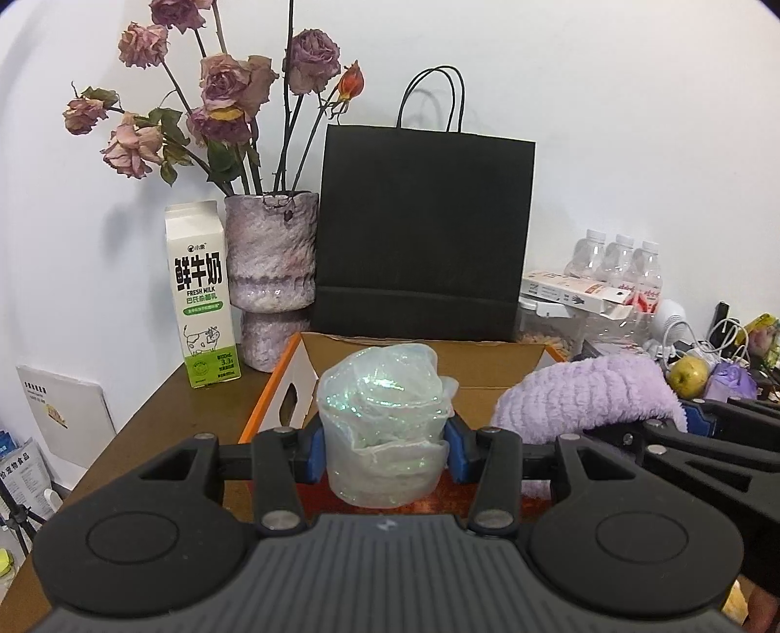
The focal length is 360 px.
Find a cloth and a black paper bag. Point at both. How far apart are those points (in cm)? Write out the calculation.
Cloth: at (559, 399), depth ≈ 14.6 cm
Black paper bag: at (423, 225), depth ≈ 41.7 cm
Offset in the image plane ≈ 15.4 cm
Depth offset = 41.7 - 14.6 = 27.1 cm
Straight-line distance = √(offset in the image plane² + depth offset²) = √(15.4² + 27.1²) = 31.2 cm
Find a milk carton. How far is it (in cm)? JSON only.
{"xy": [193, 227], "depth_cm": 37.6}
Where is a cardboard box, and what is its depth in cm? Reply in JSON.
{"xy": [486, 370], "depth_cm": 46.2}
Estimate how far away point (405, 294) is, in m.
0.444
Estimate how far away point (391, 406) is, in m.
0.112
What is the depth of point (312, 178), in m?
0.500
